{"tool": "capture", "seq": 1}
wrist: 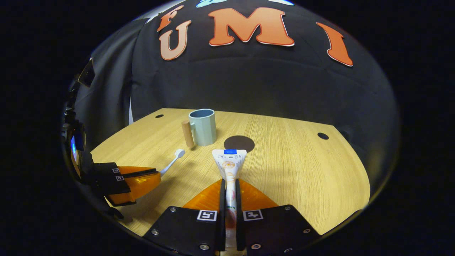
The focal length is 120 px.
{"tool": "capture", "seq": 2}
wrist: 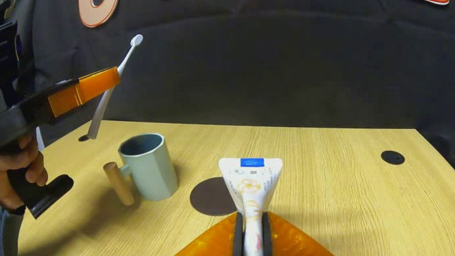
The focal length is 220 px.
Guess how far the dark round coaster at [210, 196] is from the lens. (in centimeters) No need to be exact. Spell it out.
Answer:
thirty-one centimetres
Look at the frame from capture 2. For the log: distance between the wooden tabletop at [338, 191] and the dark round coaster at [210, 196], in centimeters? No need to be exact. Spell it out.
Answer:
nineteen centimetres
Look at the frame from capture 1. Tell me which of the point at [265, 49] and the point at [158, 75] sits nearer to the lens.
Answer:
the point at [265, 49]
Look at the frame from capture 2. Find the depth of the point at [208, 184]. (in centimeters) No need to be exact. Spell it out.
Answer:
thirty-three centimetres
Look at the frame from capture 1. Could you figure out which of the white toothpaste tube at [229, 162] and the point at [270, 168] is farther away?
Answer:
the point at [270, 168]
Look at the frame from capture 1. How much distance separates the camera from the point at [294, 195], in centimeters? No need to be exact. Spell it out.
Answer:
sixteen centimetres
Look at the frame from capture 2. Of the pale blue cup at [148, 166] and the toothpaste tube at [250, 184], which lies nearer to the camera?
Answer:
the toothpaste tube
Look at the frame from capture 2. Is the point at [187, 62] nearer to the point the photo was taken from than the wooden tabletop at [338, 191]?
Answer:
no
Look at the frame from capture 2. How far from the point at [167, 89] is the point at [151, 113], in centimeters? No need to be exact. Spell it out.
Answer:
twelve centimetres
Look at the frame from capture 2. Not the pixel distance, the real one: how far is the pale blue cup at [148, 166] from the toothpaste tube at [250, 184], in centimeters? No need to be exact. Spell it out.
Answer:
eighteen centimetres
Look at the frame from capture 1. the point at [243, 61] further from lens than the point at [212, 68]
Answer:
no
